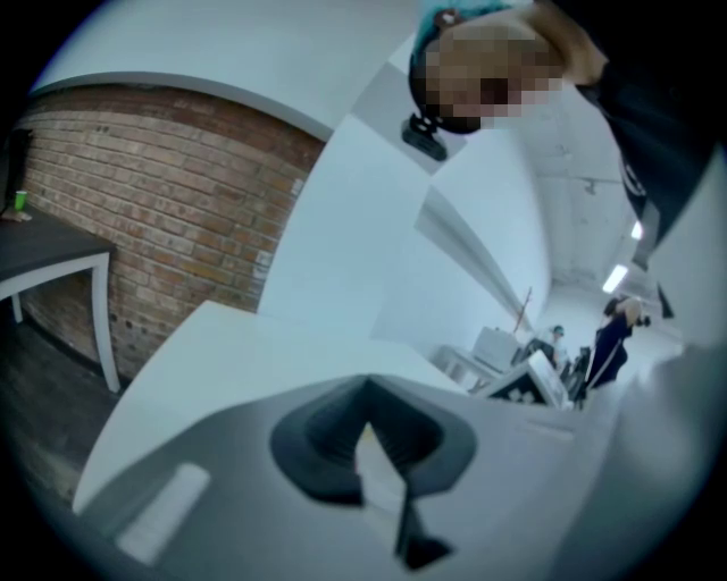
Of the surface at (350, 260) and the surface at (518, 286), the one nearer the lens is the surface at (350, 260).
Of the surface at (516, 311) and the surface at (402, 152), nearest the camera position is the surface at (402, 152).
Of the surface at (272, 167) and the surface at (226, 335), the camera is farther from the surface at (272, 167).
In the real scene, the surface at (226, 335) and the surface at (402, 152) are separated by 30.2 inches, point to point.
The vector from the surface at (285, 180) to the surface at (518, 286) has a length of 87.4 inches.
